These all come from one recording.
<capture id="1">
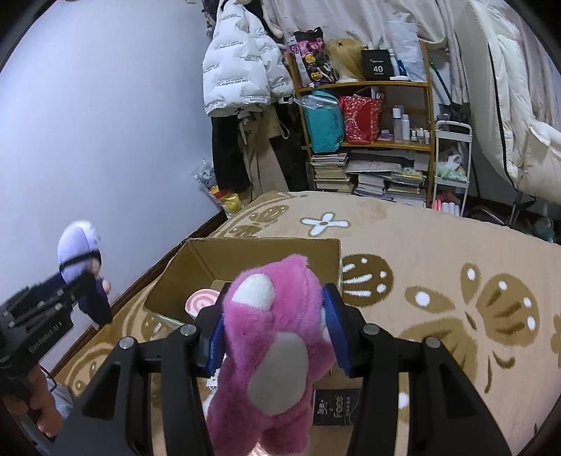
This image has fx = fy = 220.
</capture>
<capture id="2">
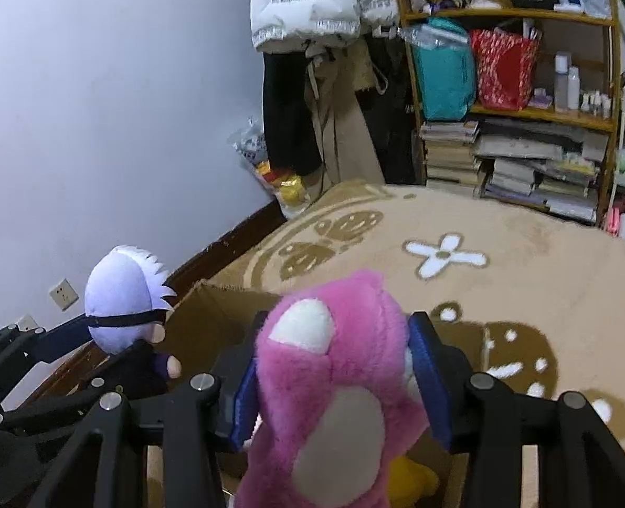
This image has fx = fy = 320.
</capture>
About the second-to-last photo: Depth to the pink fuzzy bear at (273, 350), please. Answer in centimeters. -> 8.0 centimetres
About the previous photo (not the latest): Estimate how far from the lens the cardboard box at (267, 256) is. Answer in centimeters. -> 31.0 centimetres
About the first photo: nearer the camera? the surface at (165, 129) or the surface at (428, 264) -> the surface at (428, 264)
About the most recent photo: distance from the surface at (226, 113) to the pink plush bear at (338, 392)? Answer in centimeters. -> 121.9 centimetres
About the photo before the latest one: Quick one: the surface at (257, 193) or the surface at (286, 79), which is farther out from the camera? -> the surface at (257, 193)
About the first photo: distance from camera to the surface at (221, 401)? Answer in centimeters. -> 7.2 centimetres
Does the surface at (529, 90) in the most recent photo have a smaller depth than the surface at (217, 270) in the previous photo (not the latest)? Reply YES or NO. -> NO
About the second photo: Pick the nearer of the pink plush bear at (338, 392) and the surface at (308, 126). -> the pink plush bear at (338, 392)
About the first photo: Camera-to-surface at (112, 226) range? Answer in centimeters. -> 86.9 centimetres
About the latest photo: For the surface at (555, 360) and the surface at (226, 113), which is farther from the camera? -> the surface at (226, 113)
